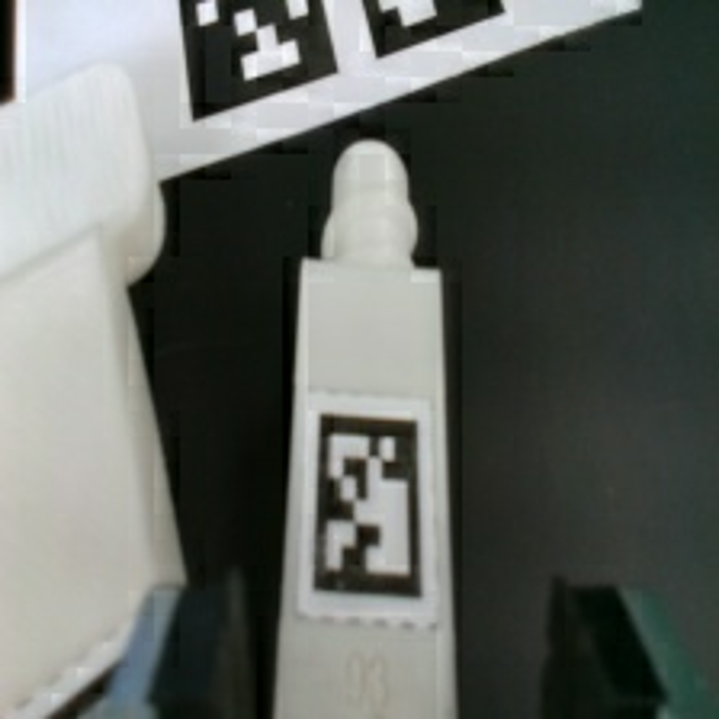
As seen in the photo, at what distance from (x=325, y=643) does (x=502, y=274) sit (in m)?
0.086

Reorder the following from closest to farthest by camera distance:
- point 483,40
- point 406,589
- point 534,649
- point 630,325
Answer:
point 406,589 → point 534,649 → point 630,325 → point 483,40

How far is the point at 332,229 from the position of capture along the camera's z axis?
123 mm

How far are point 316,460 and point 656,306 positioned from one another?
106mm

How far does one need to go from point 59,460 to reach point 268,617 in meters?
0.047

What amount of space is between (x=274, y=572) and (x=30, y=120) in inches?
3.45

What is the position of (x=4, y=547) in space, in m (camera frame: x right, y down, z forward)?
(-0.067, 0.020, 0.094)

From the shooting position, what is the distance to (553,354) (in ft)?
0.458

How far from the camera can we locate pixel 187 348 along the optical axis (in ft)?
0.449

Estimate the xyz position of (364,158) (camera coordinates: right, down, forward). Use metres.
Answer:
(0.000, -0.027, 0.126)

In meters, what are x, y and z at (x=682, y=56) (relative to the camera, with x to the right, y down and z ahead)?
(0.109, -0.058, 0.175)

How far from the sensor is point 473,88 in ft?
0.548

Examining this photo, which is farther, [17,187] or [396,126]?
[396,126]

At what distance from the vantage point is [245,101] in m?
0.162

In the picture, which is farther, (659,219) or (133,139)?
(659,219)

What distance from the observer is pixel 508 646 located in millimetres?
118

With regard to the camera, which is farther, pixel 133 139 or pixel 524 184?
pixel 524 184

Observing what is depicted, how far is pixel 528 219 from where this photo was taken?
153 mm

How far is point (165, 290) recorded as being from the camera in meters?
0.142

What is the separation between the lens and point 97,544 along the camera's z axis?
3.76 inches

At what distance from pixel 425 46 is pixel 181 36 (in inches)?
3.21

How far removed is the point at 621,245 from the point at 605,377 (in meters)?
0.027

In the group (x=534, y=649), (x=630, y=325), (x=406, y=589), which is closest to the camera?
(x=406, y=589)
